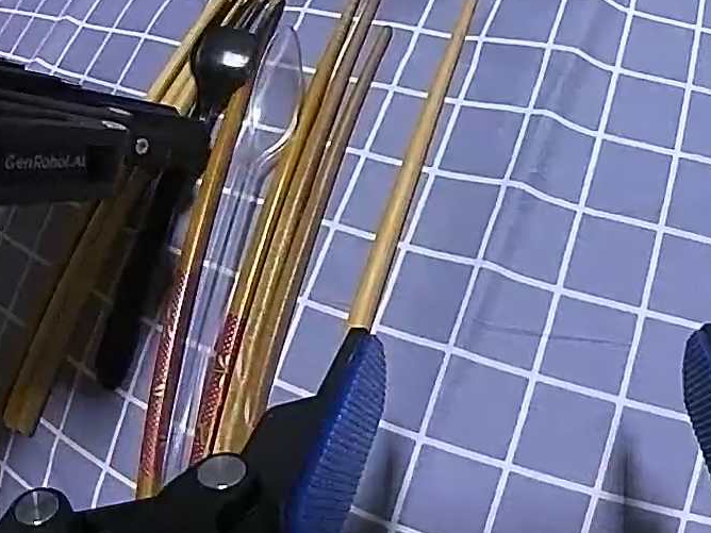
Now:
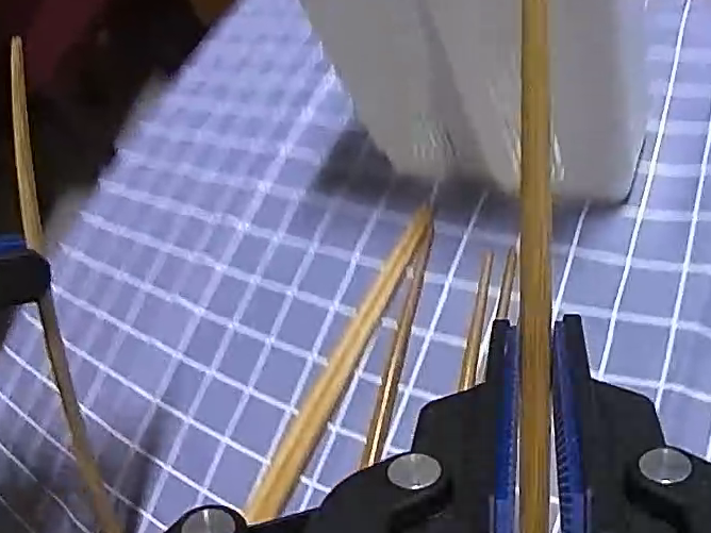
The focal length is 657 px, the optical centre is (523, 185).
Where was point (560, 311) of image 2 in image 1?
[421, 34]
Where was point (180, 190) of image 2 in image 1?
out of view
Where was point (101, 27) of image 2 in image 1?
out of view
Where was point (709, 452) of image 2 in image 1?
[583, 193]
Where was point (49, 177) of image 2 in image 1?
out of view
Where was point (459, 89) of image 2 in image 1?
out of view
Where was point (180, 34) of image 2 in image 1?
out of view
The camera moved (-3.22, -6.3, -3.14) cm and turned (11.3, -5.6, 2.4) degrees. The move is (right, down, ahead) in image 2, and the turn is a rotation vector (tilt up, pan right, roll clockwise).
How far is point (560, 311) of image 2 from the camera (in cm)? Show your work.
Match in image 1: (421, 34)
Lens distortion: small
Corrected for the turn = (421, 34) rotated by (-11.3, 5.6, -2.4) degrees = (485, 170)
Shift in y = 170 − 311 = -141 px
Pixels from centre = 170 − 185 = -15 px
Depth = (focal length × move down − pixels from centre × move ahead) / shift = (657 × (-6.3) − (-15) × (-3.14)) / (-141) = (-4139.1 − 47.1) / (-141) = -4186.2 / (-141) = 29.7 cm
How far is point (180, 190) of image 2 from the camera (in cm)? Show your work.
Match in image 1: out of view, so can't triangulate
Depth by eye ≈ 38.2 cm
